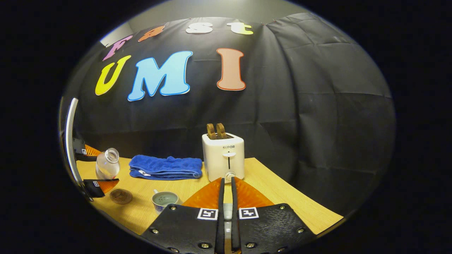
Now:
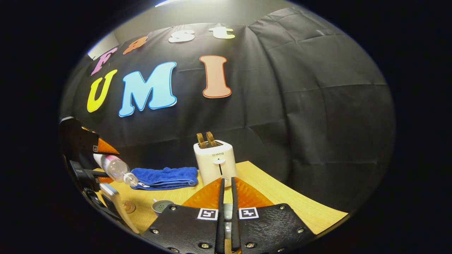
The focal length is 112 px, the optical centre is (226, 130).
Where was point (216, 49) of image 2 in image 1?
[234, 43]
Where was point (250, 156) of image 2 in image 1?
[257, 153]
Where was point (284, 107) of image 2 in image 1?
[297, 108]
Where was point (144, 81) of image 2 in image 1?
[158, 67]
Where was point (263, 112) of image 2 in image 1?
[276, 110]
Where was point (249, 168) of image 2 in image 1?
[255, 165]
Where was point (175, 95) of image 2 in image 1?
[189, 83]
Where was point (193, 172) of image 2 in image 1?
[198, 164]
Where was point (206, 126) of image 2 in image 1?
[216, 118]
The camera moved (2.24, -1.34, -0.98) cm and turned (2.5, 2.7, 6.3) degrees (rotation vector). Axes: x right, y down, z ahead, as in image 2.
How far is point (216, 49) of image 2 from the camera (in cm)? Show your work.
Match in image 1: (234, 43)
Lens distortion: too large to triangulate
Depth by eye: about 57.5 cm
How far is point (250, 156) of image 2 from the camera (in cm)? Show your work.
Match in image 1: (257, 153)
Lens distortion: too large to triangulate
Depth by eye: about 59.8 cm
